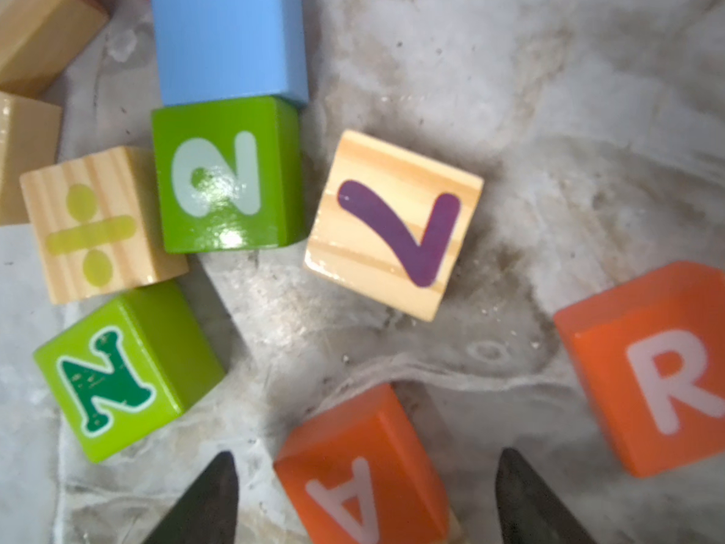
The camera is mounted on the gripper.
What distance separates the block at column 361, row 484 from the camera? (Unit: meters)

Depth: 0.093m.

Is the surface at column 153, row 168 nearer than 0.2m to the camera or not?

Yes.

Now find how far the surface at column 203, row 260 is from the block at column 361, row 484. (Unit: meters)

roughly 0.063m

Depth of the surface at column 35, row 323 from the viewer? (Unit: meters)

Somewhere near 0.120m.

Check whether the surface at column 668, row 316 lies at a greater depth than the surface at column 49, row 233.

No.

